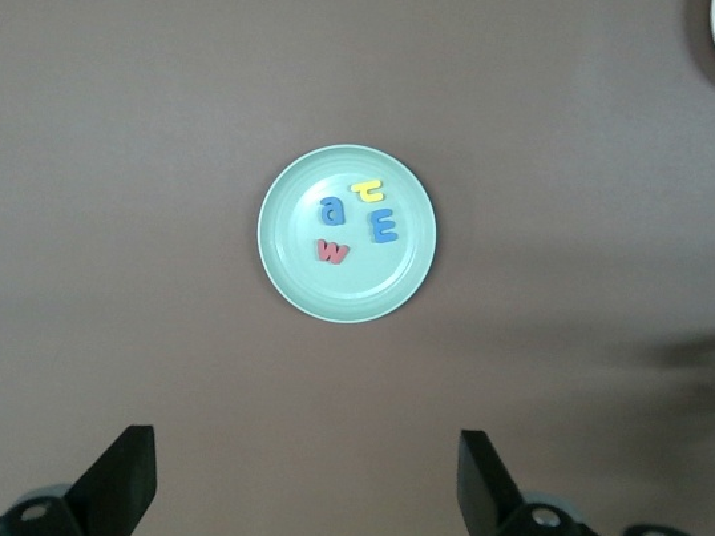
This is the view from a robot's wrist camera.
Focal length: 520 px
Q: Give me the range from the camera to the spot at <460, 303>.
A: about 60.9 cm
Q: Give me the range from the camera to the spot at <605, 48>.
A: about 56.3 cm
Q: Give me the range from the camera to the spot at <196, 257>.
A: about 60.8 cm
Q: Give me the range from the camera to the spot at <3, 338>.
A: about 62.9 cm
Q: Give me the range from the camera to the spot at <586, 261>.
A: about 59.8 cm
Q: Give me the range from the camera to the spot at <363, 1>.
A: about 56.1 cm
